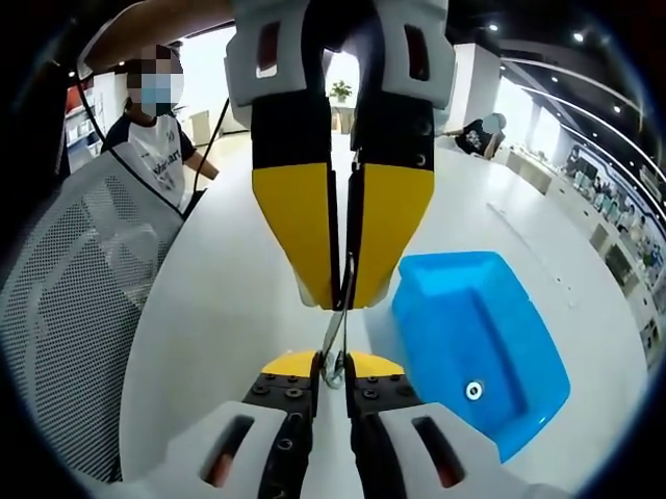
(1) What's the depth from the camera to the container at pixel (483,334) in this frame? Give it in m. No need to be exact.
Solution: Approximately 0.17 meters.
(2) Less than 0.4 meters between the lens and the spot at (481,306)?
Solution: Yep.
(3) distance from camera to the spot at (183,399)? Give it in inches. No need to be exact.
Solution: Approximately 4 inches.
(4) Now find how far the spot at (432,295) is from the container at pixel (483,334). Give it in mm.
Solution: Approximately 68 millimeters.
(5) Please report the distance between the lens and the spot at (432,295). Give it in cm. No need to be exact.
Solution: Approximately 20 centimeters.
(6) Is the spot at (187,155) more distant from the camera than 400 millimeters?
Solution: Yep.
